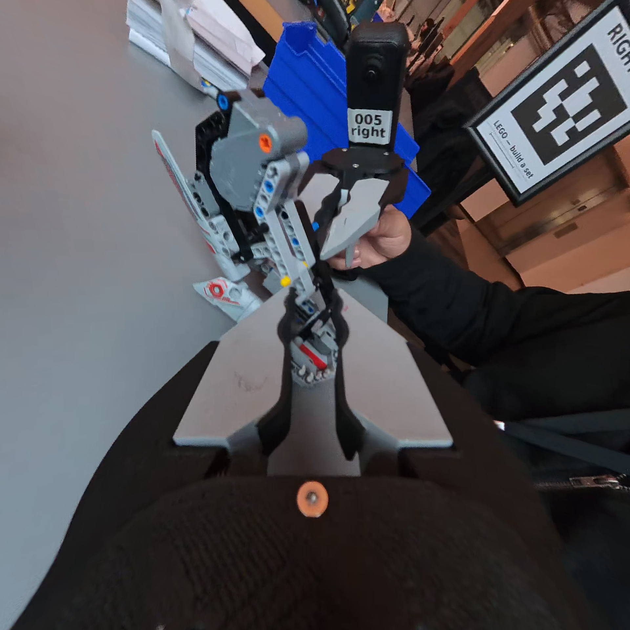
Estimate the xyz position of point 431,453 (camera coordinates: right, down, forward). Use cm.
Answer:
(2.7, 3.2, 6.1)

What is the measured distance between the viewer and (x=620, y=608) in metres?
0.172

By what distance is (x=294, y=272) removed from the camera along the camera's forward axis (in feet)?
0.482

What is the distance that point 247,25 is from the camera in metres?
0.491

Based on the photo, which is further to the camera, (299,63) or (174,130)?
(299,63)

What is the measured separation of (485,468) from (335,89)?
42.3 centimetres

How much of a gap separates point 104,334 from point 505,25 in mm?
4149

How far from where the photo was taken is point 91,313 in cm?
14.9

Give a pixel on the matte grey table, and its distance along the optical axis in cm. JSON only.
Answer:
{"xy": [68, 238], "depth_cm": 15.9}

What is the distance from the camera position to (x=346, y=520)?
4.7cm

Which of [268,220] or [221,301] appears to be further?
[221,301]

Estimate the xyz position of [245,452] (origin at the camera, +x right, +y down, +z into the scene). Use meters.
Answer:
(-0.016, 0.032, 0.061)

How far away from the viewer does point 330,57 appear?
1.518 ft

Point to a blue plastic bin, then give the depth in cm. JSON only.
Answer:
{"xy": [306, 85], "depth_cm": 33.9}

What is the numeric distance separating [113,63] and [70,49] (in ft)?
0.105

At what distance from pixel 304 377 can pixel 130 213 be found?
172mm

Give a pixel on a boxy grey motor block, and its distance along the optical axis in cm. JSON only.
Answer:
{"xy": [248, 163], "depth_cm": 11.2}

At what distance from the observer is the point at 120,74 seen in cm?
25.0

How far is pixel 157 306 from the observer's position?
173 mm
